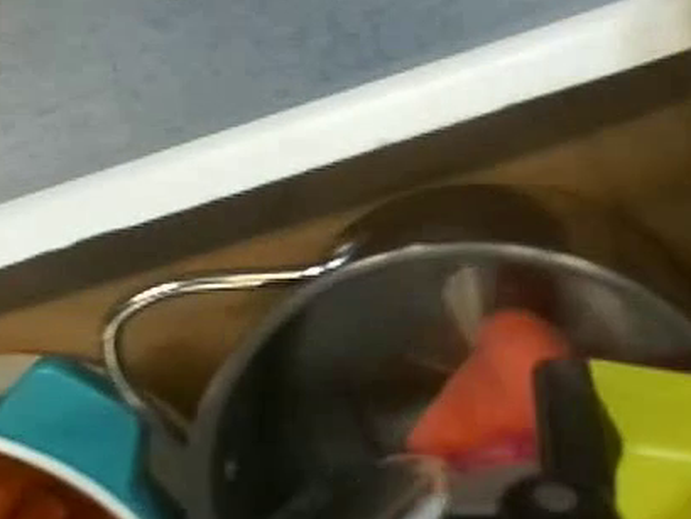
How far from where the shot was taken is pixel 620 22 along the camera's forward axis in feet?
0.75

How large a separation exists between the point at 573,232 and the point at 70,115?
0.66 meters

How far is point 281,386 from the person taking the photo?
12.12 inches

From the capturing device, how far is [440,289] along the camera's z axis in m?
0.30

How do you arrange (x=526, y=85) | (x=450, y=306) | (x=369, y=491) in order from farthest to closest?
(x=450, y=306), (x=526, y=85), (x=369, y=491)

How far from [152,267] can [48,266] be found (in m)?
0.03

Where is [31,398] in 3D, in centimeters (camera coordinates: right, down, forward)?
(-7.1, 3.2, 29.7)

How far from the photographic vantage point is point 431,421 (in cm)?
30.5

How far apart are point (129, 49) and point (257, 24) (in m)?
0.09

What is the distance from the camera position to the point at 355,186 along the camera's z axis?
315 mm

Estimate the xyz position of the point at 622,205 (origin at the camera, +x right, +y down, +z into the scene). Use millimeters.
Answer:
(71, -14, 310)

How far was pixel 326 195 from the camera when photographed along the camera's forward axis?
316mm

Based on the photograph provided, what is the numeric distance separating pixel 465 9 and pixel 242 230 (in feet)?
1.76

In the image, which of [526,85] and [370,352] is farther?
[370,352]

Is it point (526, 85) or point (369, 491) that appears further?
point (526, 85)

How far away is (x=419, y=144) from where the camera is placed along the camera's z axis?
1.025ft

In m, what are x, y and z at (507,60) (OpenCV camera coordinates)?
(0.031, -0.038, 0.238)

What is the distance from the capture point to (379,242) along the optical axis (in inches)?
11.25

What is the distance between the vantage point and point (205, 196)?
10.31 inches

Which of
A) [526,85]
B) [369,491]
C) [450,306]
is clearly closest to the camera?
[369,491]

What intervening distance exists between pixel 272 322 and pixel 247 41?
2.020 feet
